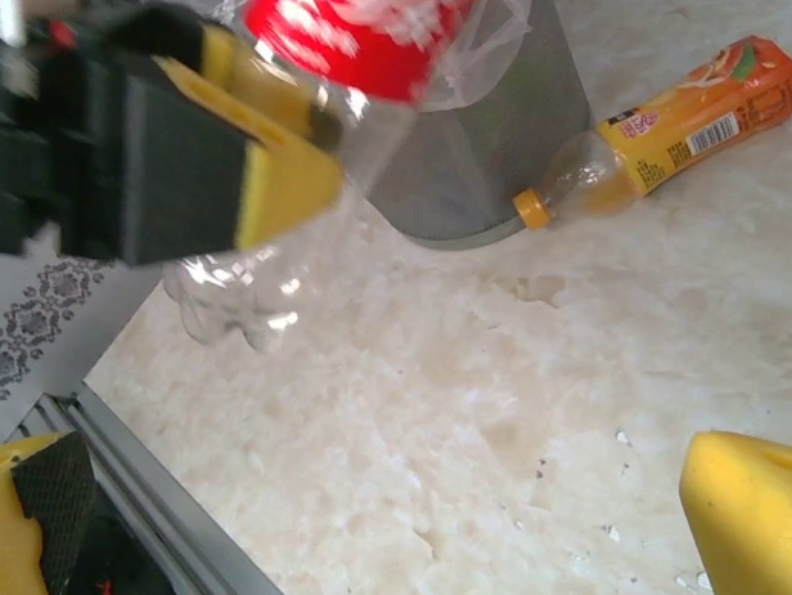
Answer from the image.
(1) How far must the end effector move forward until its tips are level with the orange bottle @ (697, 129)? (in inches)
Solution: 13.0
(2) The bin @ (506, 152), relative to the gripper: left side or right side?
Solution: right
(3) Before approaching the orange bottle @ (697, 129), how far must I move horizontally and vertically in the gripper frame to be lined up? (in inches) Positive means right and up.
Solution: [8.5, -1.6]
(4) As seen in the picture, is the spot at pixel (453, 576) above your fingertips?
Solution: no
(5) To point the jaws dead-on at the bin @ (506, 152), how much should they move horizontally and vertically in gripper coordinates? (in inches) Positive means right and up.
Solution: [3.6, -2.7]
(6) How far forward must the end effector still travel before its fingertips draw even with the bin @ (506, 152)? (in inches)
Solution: 14.2
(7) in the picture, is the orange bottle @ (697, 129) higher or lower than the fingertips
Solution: higher
